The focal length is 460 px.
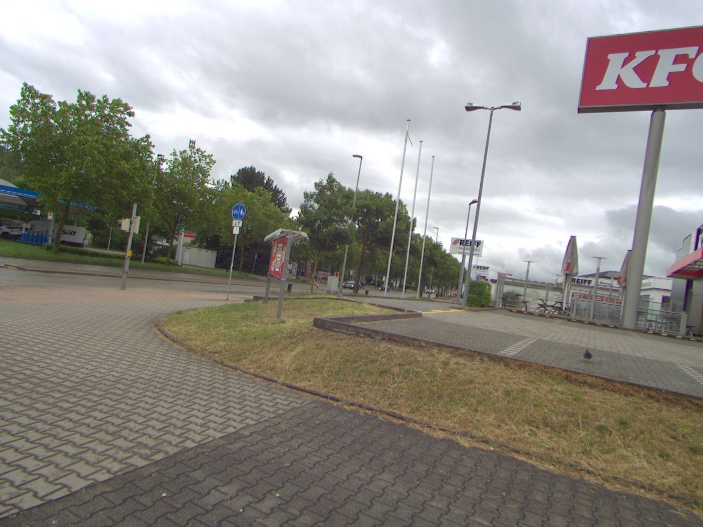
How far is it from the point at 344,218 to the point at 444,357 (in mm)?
24998

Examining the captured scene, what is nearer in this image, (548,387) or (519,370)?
(548,387)

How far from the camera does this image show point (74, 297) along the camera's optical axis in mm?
11524

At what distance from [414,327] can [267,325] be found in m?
2.69

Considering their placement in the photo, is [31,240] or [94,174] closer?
[94,174]

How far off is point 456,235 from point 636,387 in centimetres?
3885

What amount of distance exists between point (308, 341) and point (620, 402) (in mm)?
3783

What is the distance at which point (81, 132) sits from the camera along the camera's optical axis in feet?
107

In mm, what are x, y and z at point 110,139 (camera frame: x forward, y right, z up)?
(34335, -18346, 9044)

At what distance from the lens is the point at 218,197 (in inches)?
1861

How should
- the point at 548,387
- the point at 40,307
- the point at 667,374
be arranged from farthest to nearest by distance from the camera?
the point at 40,307
the point at 667,374
the point at 548,387

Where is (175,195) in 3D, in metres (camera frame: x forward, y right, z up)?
(43.59, -16.97, 6.31)

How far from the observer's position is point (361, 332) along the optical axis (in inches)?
256

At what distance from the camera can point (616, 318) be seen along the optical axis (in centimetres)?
2022

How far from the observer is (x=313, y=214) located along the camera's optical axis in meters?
29.1

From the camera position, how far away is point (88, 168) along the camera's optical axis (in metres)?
31.4

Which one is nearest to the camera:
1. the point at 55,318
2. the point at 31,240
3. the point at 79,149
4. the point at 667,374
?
the point at 667,374

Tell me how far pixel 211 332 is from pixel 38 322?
113 inches

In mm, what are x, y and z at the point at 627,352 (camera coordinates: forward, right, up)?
(9496, 5600, -1740)

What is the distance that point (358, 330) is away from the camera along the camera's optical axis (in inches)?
257

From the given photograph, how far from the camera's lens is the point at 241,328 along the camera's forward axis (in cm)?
786

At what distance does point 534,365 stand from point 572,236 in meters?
22.3

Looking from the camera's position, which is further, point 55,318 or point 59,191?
point 59,191
